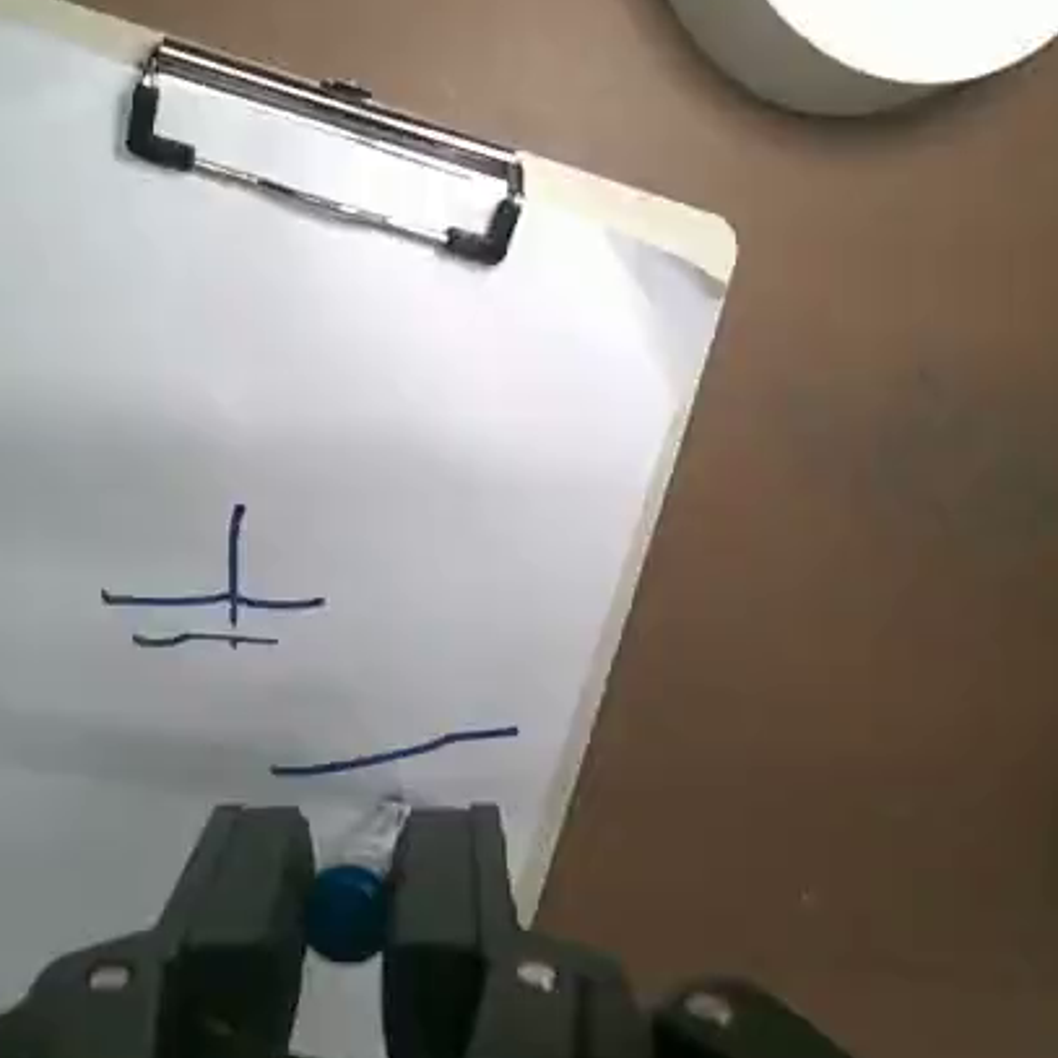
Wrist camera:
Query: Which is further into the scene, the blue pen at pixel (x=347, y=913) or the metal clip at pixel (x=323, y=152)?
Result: metal clip
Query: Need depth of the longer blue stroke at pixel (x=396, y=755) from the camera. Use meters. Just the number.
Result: 0.283
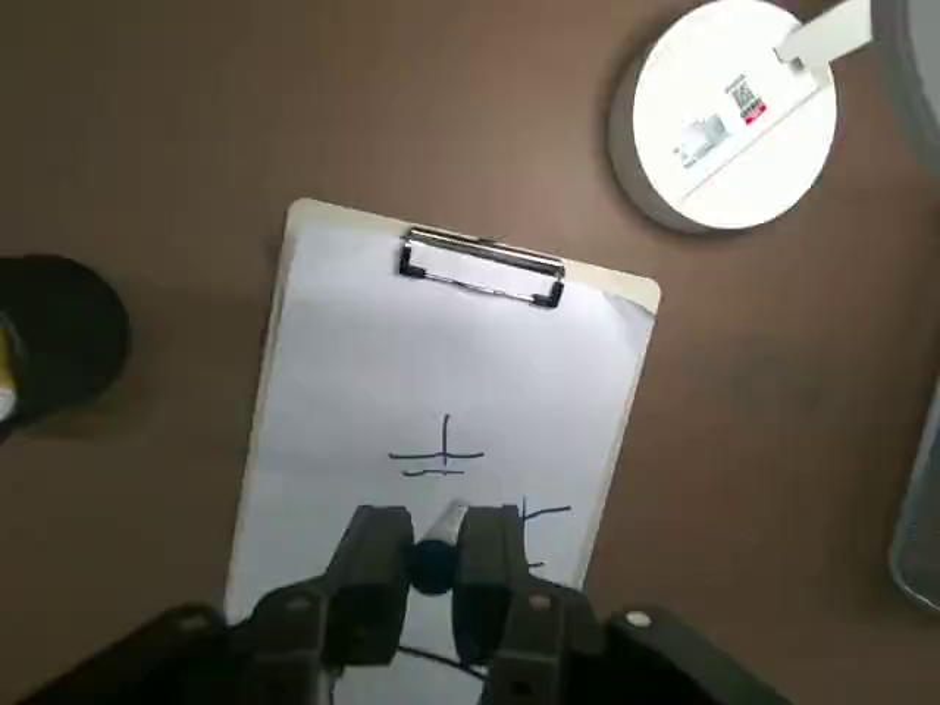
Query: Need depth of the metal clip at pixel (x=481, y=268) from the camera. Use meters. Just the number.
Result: 0.325
